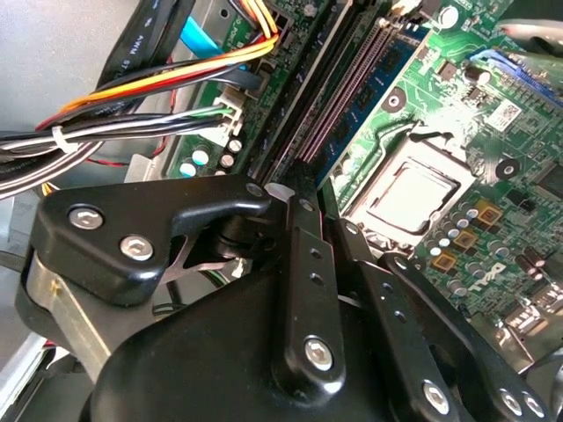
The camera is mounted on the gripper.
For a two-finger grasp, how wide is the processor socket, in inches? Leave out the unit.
2.2

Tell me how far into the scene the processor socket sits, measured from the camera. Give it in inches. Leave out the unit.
7.0

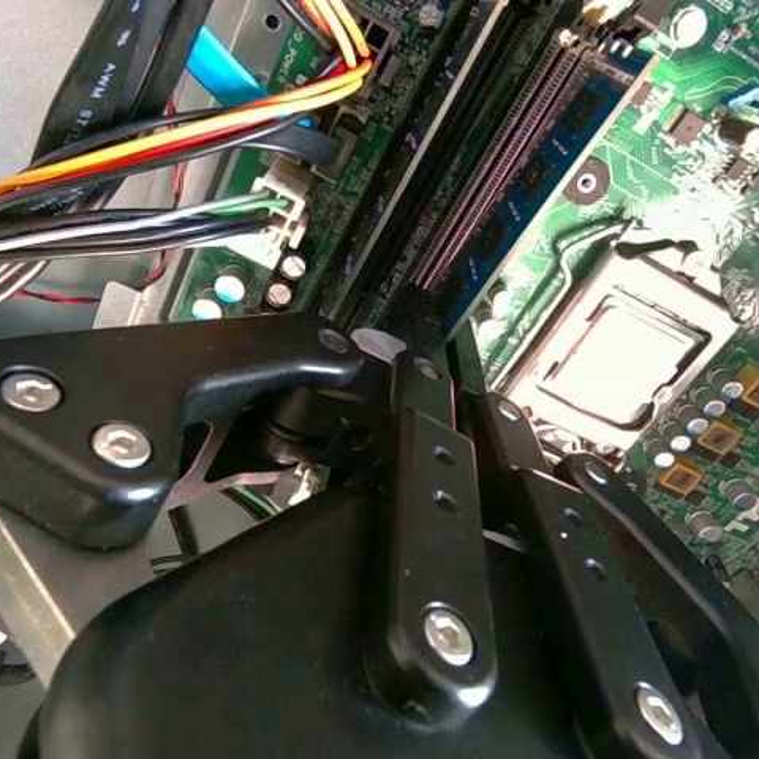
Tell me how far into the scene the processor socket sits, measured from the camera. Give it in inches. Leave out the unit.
6.8

